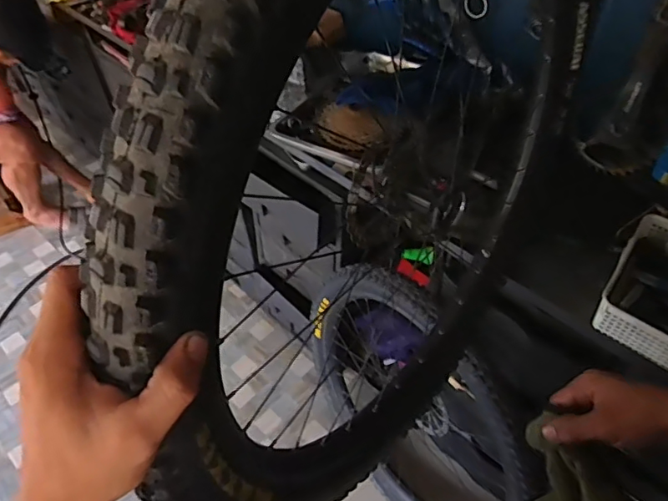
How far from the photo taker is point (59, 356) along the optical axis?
0.285m

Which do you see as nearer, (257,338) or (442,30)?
(442,30)

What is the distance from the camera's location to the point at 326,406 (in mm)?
1556

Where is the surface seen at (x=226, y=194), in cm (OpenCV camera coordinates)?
(-5.6, -3.1, 28.3)

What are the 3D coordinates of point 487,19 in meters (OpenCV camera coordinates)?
(0.329, -0.492, 1.067)

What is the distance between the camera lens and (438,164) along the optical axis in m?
1.276

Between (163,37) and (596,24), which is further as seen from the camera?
(596,24)

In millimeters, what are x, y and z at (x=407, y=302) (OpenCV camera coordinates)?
(150, 102, 1043)

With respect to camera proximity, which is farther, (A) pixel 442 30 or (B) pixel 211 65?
(A) pixel 442 30

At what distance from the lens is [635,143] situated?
719 mm

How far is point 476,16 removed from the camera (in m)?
1.085

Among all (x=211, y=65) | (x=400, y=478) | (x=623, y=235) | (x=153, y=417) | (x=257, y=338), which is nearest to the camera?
(x=211, y=65)

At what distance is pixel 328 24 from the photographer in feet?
4.420

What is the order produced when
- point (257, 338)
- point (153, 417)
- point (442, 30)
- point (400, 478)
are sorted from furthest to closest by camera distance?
point (257, 338) > point (400, 478) > point (442, 30) > point (153, 417)

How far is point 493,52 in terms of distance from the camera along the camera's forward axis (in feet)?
3.607

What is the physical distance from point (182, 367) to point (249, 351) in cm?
156.8

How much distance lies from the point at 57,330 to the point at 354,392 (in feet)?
4.226

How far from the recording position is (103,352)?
28.9 cm

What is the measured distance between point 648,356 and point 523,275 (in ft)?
0.717

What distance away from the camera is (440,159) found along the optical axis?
1.270 metres

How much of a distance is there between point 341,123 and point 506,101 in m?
0.392

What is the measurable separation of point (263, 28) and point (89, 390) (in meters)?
0.204

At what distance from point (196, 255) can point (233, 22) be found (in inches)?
4.54
